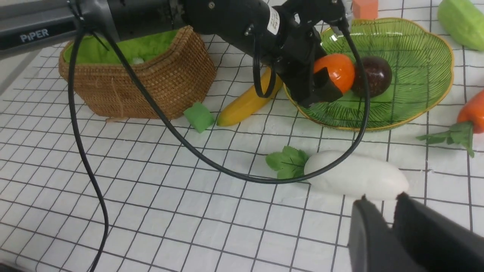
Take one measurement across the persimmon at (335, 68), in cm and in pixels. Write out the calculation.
Real size ≈ 5.5 cm
Opposite edges: (321, 58), (353, 81)
Size in the image = sqrt((353 - 321)^2 + (81 - 58)^2) = 39 px
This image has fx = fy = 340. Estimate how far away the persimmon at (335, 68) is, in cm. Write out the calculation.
Distance from the camera = focal length * real size / size in the image = 340 * 5.5 / 39 = 47.9 cm
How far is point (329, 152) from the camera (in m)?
0.452
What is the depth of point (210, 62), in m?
0.668
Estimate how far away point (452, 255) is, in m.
0.080
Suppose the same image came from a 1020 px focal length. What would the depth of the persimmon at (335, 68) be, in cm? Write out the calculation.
Distance from the camera = focal length * real size / size in the image = 1020 * 5.5 / 39 = 143.8 cm
